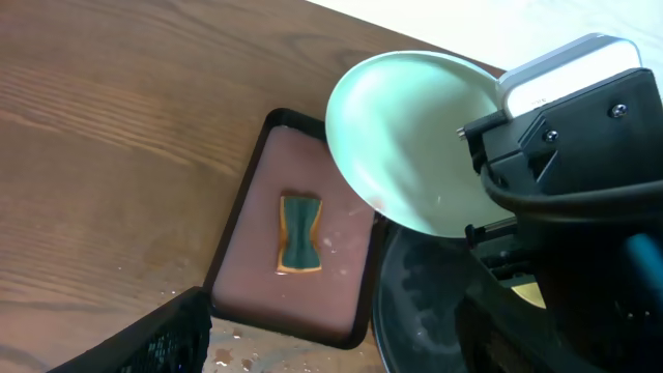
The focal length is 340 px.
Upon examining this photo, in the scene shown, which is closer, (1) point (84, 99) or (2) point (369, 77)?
(2) point (369, 77)

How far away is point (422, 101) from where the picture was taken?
255 mm

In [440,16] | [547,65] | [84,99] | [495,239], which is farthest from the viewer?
[440,16]

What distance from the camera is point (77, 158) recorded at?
401 mm

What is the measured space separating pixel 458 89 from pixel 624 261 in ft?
0.481

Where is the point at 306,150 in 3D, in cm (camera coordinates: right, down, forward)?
(-4.0, -5.2, 48.0)

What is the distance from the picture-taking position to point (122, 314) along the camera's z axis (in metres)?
0.359

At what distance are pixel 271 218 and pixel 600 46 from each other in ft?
1.236

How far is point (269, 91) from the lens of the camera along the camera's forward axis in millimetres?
503

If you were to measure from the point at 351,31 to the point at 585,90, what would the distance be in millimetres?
538

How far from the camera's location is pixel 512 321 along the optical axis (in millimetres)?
72

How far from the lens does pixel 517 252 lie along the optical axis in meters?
0.174

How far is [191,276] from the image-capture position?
1.278 feet

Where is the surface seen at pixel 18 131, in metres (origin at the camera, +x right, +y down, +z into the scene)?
(-0.375, -0.067, 0.395)

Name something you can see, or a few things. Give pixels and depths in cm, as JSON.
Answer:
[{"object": "small reddish-brown tray", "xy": [263, 270], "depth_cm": 40.9}, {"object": "mint-blue plate", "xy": [408, 140], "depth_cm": 28.5}]

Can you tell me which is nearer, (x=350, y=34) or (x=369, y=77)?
(x=369, y=77)

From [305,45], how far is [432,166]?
363 millimetres

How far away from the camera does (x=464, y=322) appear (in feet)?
0.300
